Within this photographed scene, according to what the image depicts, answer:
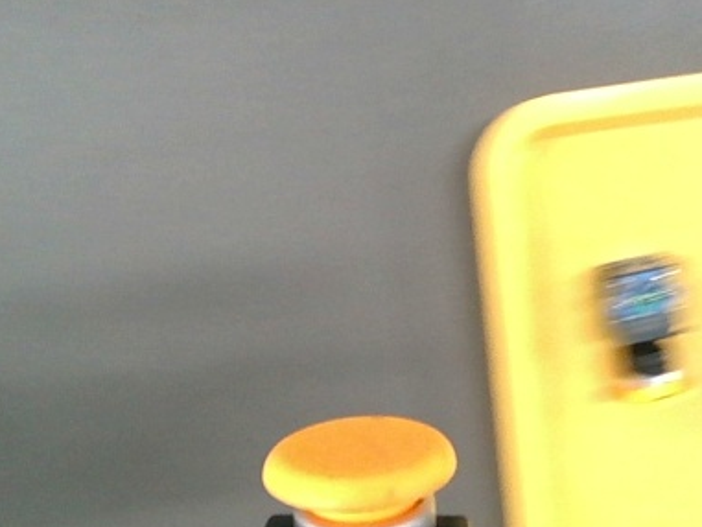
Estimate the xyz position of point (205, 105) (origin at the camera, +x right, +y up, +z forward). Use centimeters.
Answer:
(-7.6, 8.3, 39.0)

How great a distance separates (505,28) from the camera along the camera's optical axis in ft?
1.198

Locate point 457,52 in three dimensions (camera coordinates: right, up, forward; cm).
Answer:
(5.5, 10.7, 37.0)

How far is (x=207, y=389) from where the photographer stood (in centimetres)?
43.4

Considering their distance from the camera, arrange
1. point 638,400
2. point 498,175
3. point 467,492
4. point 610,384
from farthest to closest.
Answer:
1. point 467,492
2. point 610,384
3. point 638,400
4. point 498,175

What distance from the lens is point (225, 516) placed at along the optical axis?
1.500 ft

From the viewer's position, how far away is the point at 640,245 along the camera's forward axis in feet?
1.259

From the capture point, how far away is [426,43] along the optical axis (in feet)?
1.217

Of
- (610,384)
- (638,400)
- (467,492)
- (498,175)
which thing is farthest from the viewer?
(467,492)

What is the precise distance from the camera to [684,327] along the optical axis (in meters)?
0.394

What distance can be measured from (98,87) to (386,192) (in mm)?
162

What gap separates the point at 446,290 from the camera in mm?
403

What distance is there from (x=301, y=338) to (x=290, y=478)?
283 millimetres

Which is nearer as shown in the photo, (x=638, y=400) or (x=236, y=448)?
(x=638, y=400)

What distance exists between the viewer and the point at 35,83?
0.396 meters

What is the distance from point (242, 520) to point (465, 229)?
23.7 cm

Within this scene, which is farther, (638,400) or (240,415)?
(240,415)

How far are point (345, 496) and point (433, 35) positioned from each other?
0.290 meters

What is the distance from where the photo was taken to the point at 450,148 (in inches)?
15.07

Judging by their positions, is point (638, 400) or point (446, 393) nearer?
point (638, 400)

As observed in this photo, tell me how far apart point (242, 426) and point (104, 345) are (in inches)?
3.75

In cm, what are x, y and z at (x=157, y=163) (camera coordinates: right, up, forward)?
(-10.5, 5.4, 40.1)
